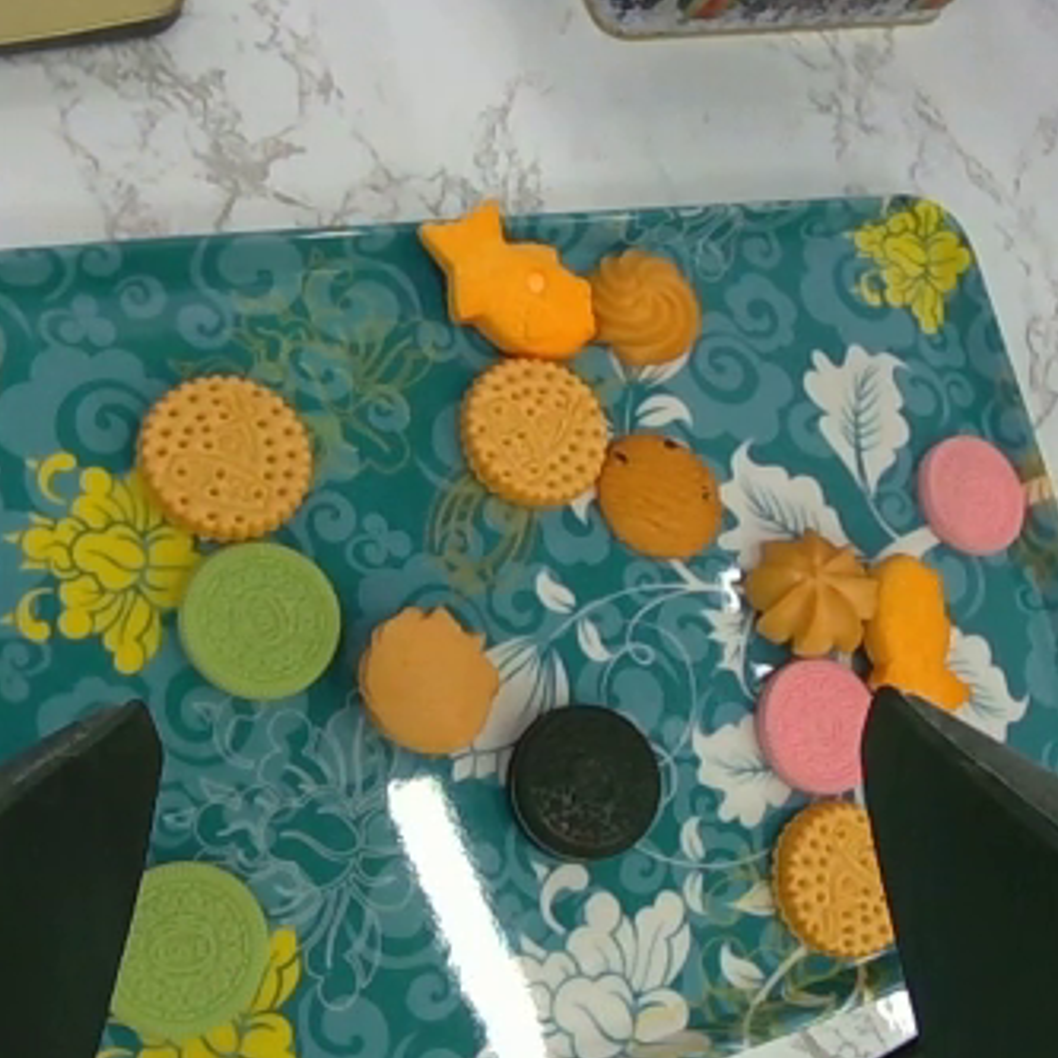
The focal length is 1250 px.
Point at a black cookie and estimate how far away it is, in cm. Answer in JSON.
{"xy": [579, 776], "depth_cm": 36.0}
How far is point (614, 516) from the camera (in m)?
0.395
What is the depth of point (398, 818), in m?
0.352
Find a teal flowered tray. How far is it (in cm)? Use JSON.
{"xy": [468, 983], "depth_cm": 34.9}
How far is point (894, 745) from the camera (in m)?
0.138
